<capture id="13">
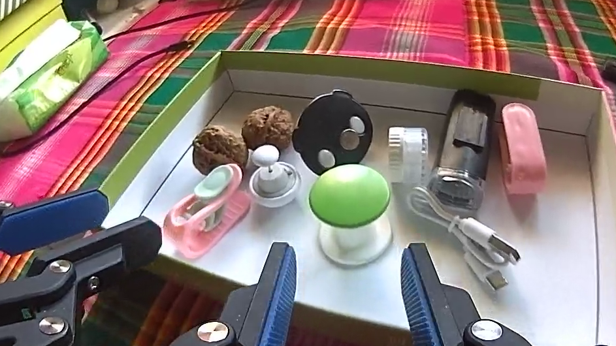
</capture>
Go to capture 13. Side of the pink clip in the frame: left.
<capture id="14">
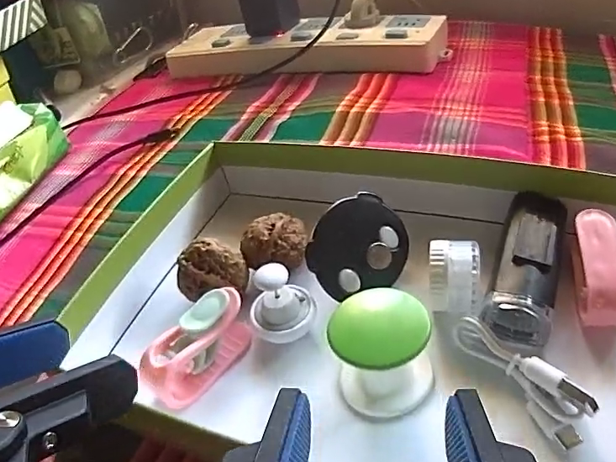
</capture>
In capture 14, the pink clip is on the left.
